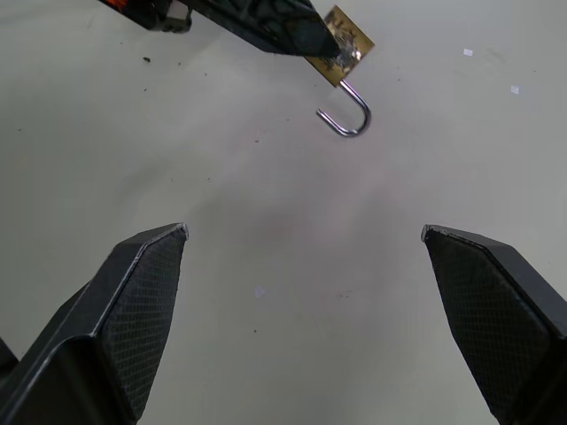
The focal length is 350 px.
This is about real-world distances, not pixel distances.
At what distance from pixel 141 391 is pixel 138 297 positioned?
0.019 meters

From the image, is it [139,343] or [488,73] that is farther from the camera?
[488,73]

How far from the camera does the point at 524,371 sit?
62 mm

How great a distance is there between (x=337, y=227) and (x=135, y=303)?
9.1cm

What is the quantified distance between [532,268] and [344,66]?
120mm

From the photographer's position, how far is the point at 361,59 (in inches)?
6.25

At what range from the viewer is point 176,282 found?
9.1 cm

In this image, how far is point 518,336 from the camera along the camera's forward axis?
0.206ft

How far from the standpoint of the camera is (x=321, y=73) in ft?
0.527

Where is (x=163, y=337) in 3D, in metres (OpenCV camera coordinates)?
(-0.027, 0.029, 0.080)

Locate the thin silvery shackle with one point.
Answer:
(367,115)

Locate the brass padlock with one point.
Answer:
[344, 41]

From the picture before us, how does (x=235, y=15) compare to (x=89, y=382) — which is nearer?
(x=89, y=382)

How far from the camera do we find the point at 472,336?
0.076 m

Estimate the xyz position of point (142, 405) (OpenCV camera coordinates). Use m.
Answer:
(-0.027, 0.039, 0.069)

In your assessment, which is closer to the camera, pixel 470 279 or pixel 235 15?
pixel 470 279

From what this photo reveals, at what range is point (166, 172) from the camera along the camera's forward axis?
0.163 meters

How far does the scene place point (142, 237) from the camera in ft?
0.279

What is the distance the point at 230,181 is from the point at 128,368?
4.06 inches
